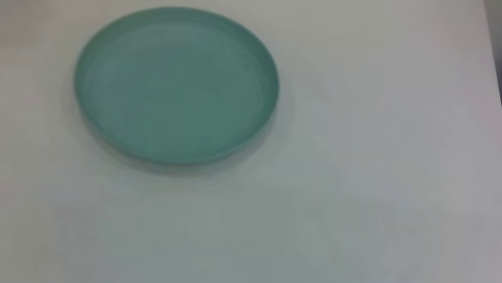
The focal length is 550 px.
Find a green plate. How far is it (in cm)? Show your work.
Location: (178, 84)
Opposite edges: (75, 85), (278, 85)
Span in the image = 278 - 75 = 203 px
Physical span ≈ 20.5 cm
Depth = focal length * physical span / span in the image = 550 * 20.5 / 203 = 55.5 cm
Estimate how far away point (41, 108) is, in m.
0.547
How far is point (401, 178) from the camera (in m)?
0.532
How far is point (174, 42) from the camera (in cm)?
59.5
